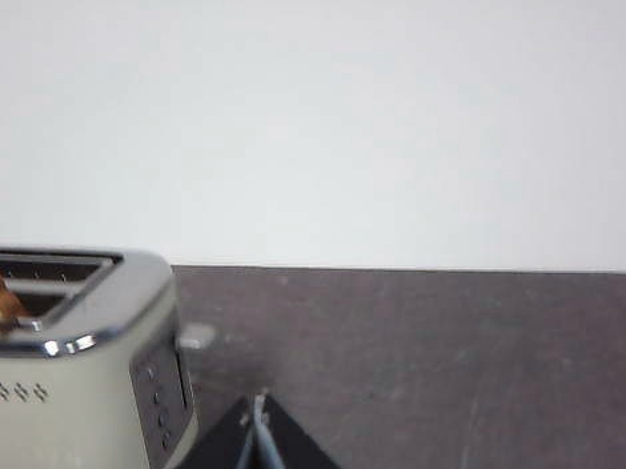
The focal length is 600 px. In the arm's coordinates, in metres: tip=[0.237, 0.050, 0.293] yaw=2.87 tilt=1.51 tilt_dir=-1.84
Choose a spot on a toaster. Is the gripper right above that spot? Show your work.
Toaster: pixel (48, 416)
Going straight down, the gripper lands: below the picture
Error right in the picture ≈ -0.140 m
Error up in the picture ≈ 0.223 m
Picture right, in the arm's axes = (cos(yaw), sin(yaw)) = (cos(2.87), sin(2.87)) = (-0.963, 0.268)
Picture up, in the arm's axes = (-sin(yaw), cos(yaw)) = (-0.268, -0.963)
Move = error right · picture right + error up · picture up = -0.140 · (-0.963, 0.268) + 0.223 · (-0.268, -0.963) = (0.075, -0.252) m
Goal = tip + move = (0.237, 0.050) + (0.075, -0.252) = (0.312, -0.202) m
Distance to move = √(0.075² + (-0.252)²) = 0.263 m
Lined up (within 0.02 m)? 0.263 ≥ 0.02, so no
